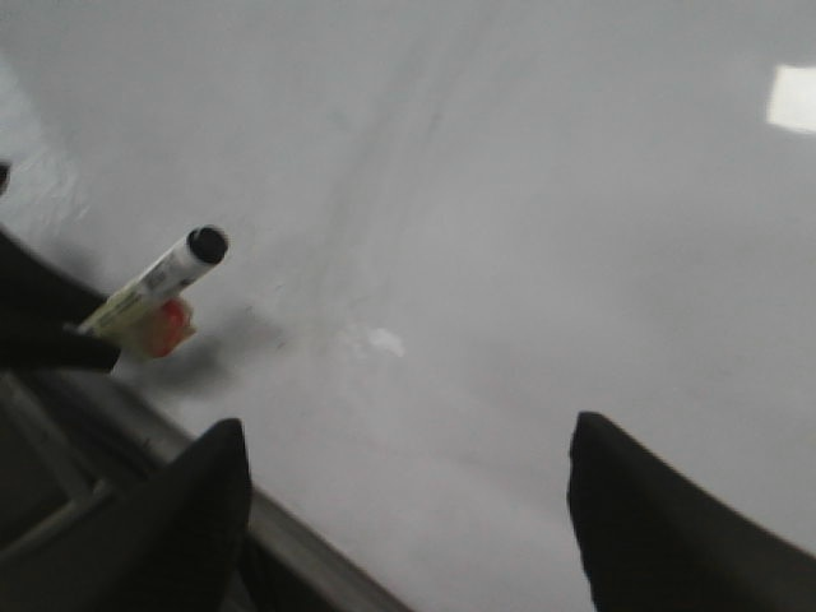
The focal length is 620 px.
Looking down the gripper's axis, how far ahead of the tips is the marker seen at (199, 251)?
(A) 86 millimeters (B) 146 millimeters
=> B
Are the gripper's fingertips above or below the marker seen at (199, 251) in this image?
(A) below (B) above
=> A
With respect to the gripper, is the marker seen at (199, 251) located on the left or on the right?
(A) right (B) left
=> B
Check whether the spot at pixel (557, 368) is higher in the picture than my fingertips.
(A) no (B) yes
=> B
